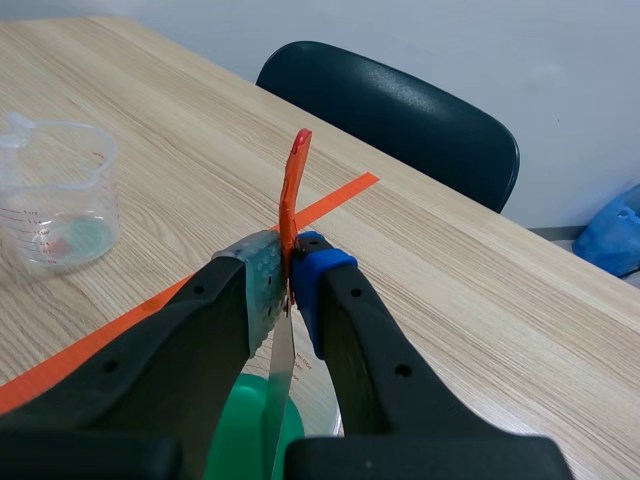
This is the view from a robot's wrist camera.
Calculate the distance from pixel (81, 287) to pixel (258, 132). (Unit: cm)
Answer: Approximately 30.4 cm.
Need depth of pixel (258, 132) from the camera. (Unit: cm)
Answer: 52.3 cm from the camera.
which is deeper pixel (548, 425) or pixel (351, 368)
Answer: Pixel (548, 425), I'd say.
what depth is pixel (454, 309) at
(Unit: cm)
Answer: 34.9 cm.
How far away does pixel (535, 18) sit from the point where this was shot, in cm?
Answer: 96.6 cm.
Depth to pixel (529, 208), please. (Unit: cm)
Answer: Around 148.4 cm.
